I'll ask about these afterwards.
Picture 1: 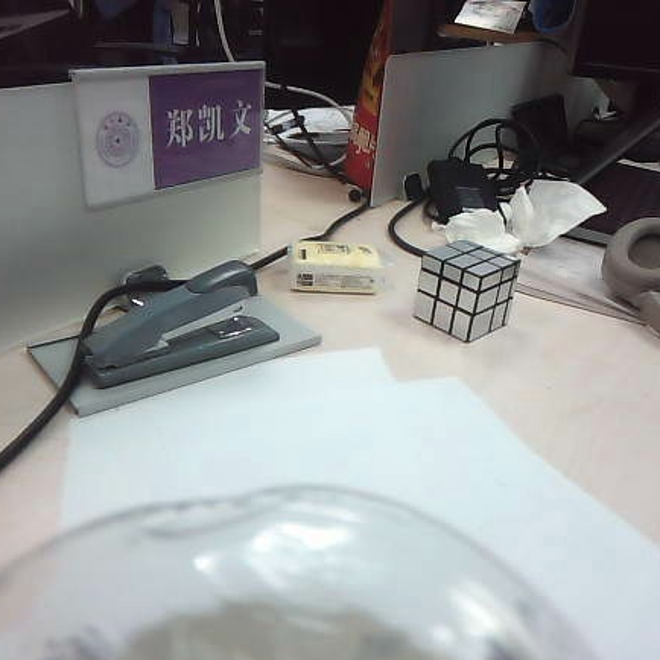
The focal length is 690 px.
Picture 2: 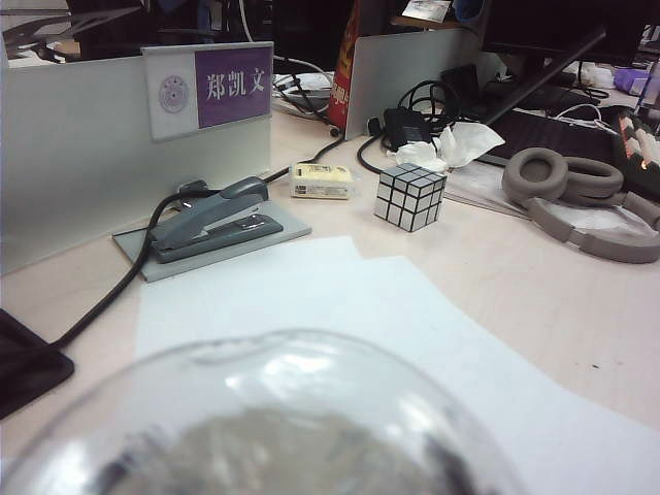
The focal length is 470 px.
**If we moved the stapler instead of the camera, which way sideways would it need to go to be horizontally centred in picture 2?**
right

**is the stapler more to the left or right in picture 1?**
left

